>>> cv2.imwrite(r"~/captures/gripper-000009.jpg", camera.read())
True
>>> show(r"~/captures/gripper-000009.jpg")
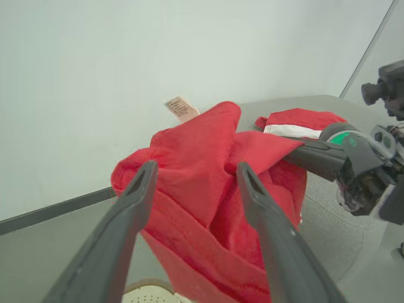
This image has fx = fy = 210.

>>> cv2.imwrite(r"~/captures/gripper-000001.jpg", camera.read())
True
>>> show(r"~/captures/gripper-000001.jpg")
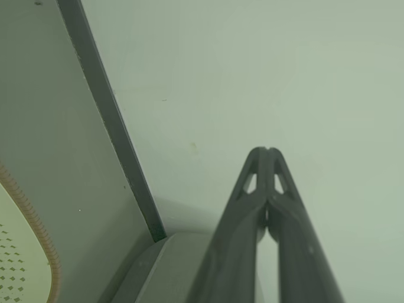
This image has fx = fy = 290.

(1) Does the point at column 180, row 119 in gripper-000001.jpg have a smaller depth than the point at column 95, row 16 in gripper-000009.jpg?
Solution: nope
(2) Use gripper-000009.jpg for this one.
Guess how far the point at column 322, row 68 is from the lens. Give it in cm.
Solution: 113.9 centimetres
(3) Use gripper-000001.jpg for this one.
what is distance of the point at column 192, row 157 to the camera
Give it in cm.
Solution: 75.5 centimetres
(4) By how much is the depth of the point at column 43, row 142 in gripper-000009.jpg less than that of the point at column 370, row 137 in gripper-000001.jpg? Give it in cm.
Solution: 10.6 centimetres
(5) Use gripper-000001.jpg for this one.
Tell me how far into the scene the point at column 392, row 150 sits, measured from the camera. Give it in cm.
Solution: 57.5 centimetres
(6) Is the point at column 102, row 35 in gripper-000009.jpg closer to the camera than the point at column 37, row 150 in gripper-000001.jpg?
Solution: yep
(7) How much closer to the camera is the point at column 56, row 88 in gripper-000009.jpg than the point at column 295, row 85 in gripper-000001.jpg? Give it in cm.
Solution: 15.2 centimetres
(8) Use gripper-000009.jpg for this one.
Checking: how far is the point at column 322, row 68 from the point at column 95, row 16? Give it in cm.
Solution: 115.9 centimetres
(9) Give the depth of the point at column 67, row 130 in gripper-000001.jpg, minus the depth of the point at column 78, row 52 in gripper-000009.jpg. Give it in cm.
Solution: 26.2 centimetres
